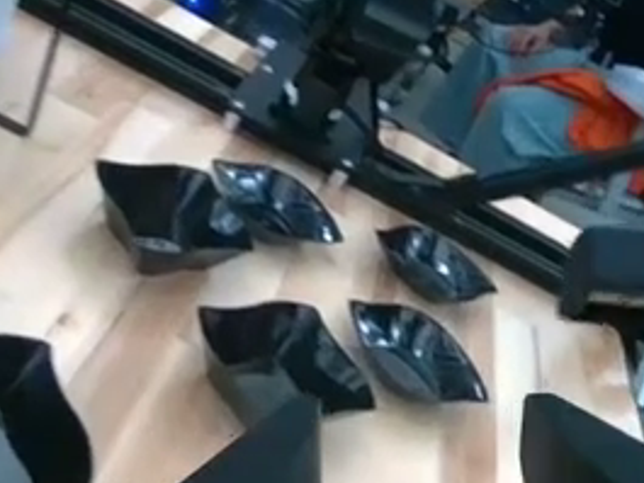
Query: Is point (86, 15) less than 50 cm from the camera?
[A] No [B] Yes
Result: A
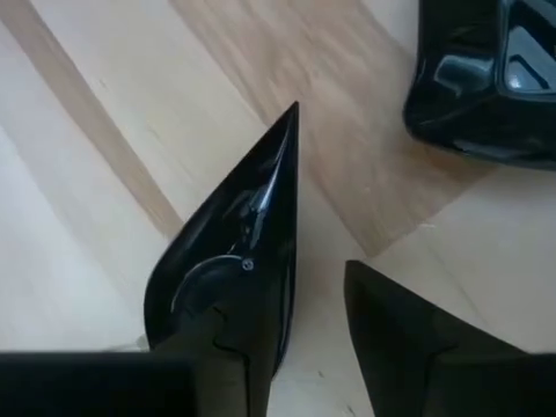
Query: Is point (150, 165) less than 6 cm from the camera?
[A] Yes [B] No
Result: B
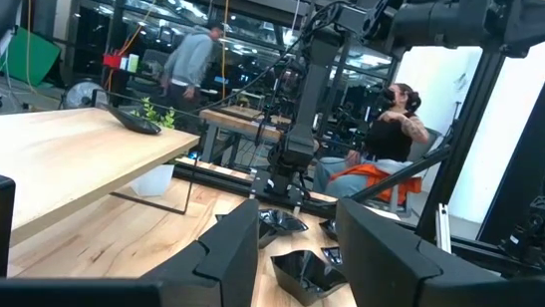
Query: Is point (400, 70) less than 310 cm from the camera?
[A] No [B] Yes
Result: A
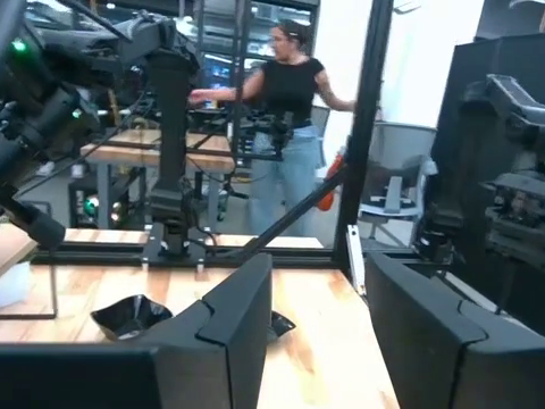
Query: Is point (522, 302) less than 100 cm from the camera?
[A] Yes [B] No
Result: B
